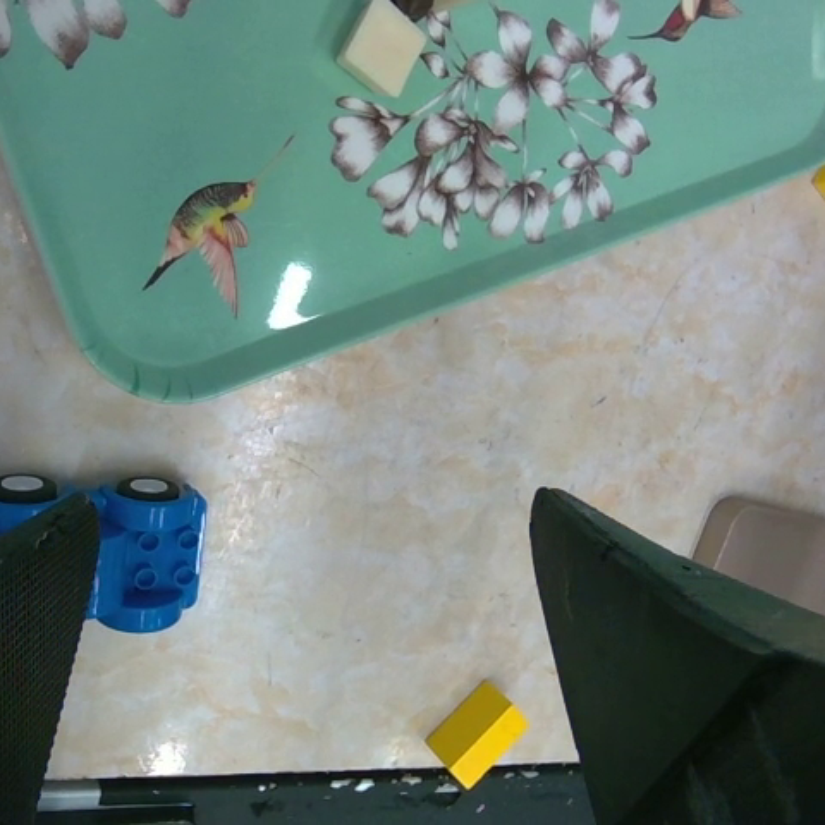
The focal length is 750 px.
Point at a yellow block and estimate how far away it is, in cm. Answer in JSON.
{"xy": [482, 729], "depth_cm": 40.7}
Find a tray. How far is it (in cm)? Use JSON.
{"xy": [153, 95], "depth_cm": 26.8}
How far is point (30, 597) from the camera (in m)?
0.112
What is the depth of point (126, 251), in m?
0.279
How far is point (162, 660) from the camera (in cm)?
33.6
